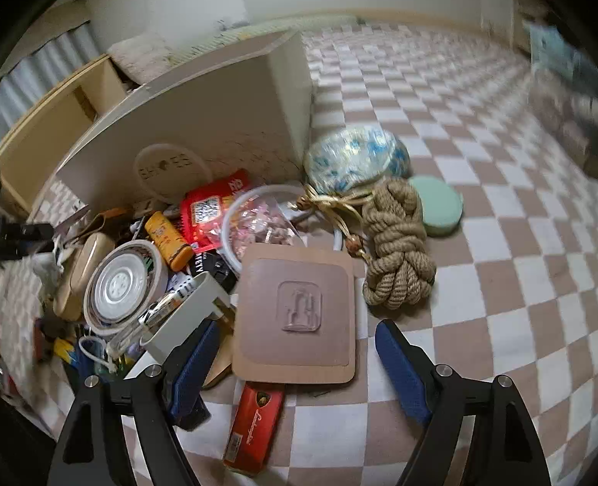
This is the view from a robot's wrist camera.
Measured from the camera, the surface at (260, 229) is 15.7 cm away.
The surface at (382, 158) is at a depth of 16.3 cm.
The camera depth at the surface at (245, 383) is 12.0 cm.
The z-distance from the camera to the surface at (313, 350) is 10.7 cm.
The estimated distance from the surface at (303, 389) to the surface at (260, 229) is 10.3 cm.
